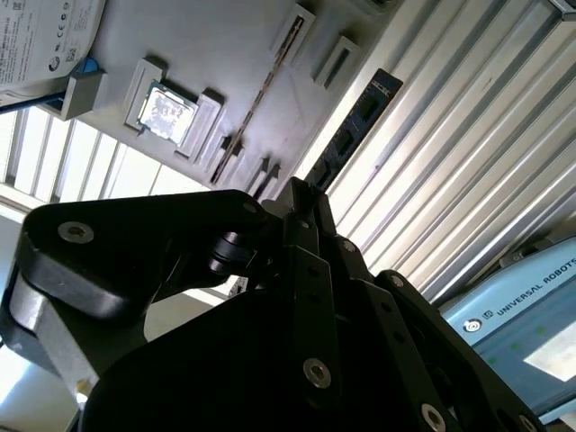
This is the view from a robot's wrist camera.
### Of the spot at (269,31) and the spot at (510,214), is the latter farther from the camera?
yes

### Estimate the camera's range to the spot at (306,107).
11 inches or so.

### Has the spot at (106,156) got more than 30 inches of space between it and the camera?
no

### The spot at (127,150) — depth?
Around 12 inches.

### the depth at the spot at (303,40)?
10 inches or so.

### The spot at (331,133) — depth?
It's 11 inches away.

